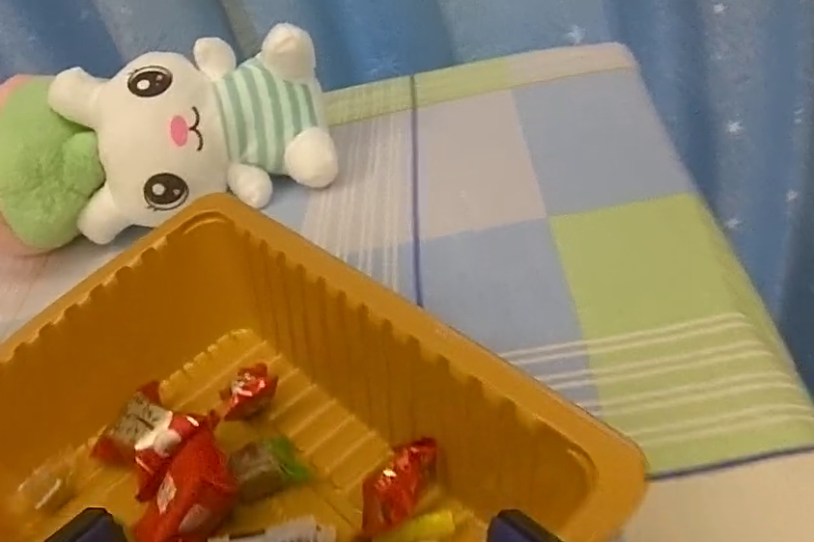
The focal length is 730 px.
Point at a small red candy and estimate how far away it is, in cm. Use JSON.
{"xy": [401, 487], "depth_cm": 26.3}
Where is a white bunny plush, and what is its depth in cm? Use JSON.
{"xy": [150, 145], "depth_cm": 44.8}
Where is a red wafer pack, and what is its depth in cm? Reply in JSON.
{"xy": [188, 492], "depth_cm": 27.7}
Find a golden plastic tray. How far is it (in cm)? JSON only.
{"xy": [352, 299], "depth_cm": 27.9}
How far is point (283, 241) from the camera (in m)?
0.319
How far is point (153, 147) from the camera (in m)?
0.448
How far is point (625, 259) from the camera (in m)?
0.333
